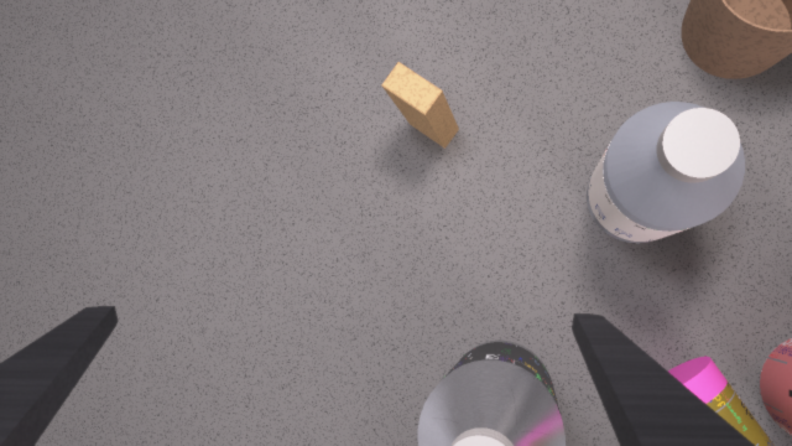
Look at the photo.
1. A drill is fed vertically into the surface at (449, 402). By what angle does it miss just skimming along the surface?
30°
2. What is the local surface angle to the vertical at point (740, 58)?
2°
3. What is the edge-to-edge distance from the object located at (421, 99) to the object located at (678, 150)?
0.10 m
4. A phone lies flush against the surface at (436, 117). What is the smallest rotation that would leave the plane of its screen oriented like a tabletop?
90°
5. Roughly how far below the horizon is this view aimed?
76°
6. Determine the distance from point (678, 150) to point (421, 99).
0.15 m
